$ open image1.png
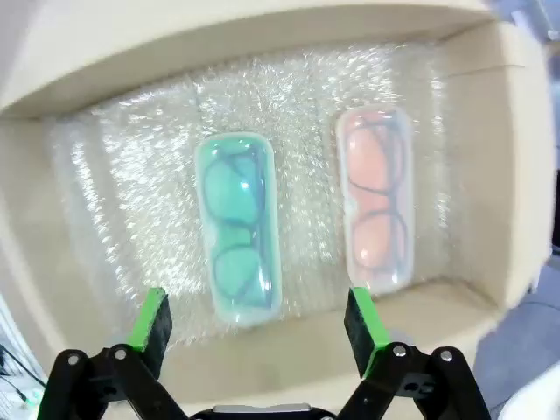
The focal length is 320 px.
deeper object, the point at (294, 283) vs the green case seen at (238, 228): The point at (294, 283).
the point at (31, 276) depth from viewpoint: 16.8 cm.
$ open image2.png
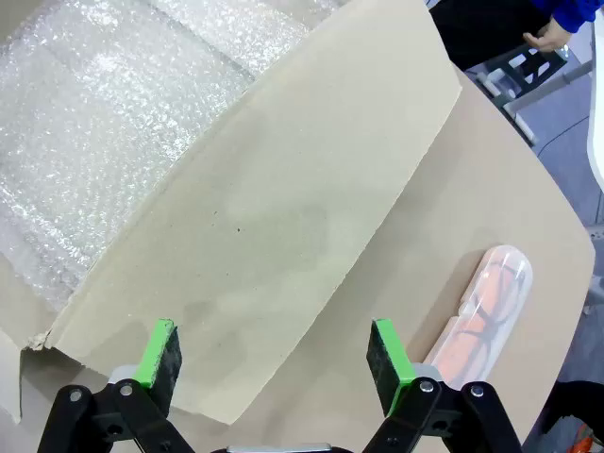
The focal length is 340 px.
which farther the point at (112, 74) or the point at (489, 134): The point at (489, 134).
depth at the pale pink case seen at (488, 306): 28.7 cm.
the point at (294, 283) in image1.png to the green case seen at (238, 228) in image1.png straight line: 8.5 cm.
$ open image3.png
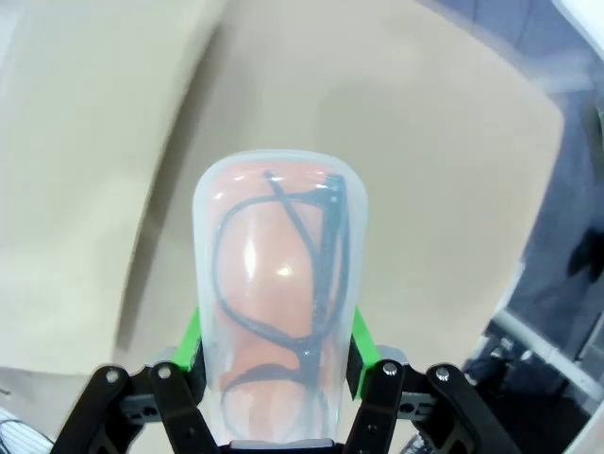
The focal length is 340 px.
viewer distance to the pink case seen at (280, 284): 11.6 cm.
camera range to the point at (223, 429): 12.4 cm.
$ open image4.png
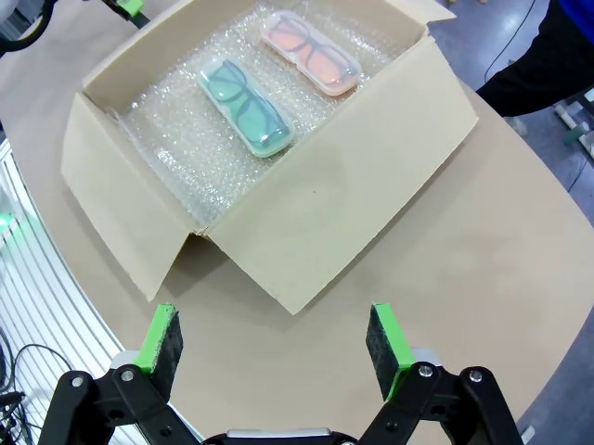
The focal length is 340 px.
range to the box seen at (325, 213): 32.8 cm.
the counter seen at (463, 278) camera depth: 37.5 cm.
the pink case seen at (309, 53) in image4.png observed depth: 40.4 cm.
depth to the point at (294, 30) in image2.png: 25.8 cm.
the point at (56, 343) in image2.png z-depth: 12.0 cm.
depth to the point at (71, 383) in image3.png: 28.9 cm.
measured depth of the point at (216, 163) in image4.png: 40.2 cm.
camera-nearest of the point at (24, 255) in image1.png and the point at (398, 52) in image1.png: The point at (24, 255) in image1.png.
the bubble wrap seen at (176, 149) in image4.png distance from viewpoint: 40.8 cm.
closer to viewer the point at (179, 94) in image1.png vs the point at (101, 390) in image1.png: The point at (101, 390) in image1.png.
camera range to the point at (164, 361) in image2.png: 10.4 cm.
